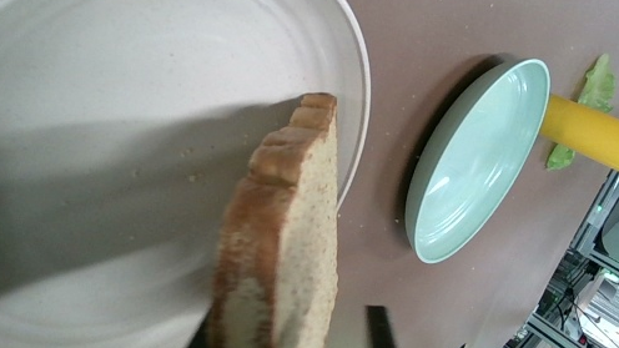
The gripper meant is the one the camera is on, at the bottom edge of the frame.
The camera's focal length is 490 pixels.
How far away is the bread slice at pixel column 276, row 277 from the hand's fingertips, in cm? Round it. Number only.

6

